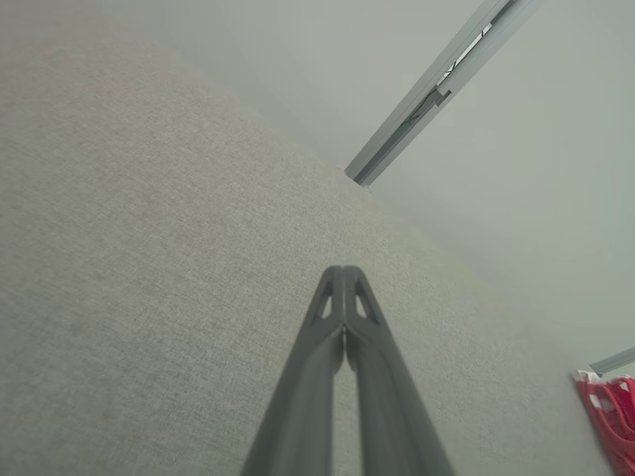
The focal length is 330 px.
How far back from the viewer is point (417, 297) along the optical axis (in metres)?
0.321

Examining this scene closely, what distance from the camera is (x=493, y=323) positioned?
38.7cm

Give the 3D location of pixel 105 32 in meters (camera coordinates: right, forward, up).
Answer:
(-0.207, 0.322, 0.201)

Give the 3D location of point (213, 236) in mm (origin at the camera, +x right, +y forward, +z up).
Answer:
(-69, 227, 1)

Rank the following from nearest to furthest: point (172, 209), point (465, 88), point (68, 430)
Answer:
point (68, 430) → point (172, 209) → point (465, 88)

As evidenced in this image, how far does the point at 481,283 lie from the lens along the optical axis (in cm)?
44.9

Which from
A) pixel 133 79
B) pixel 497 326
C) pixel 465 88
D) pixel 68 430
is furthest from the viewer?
pixel 465 88

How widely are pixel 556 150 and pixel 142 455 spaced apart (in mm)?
753

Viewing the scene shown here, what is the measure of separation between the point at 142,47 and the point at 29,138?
19.9 cm

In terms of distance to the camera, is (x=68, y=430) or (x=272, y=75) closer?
(x=68, y=430)

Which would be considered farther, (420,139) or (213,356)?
(420,139)

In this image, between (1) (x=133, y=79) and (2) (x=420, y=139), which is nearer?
(1) (x=133, y=79)

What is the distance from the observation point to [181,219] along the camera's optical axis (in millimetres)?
222

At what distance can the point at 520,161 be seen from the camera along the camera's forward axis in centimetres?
62.3

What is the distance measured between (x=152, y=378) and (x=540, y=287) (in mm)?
916

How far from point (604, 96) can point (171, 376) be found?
2.461 feet

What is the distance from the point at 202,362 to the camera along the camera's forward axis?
0.174m

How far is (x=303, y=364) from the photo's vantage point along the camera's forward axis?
70 mm

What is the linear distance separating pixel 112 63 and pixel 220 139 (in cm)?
11.3

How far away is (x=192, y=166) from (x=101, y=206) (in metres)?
0.079

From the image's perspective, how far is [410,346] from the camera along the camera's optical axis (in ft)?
0.879

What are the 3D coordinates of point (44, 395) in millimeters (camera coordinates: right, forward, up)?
(-107, 135, -62)

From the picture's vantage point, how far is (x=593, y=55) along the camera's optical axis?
485mm
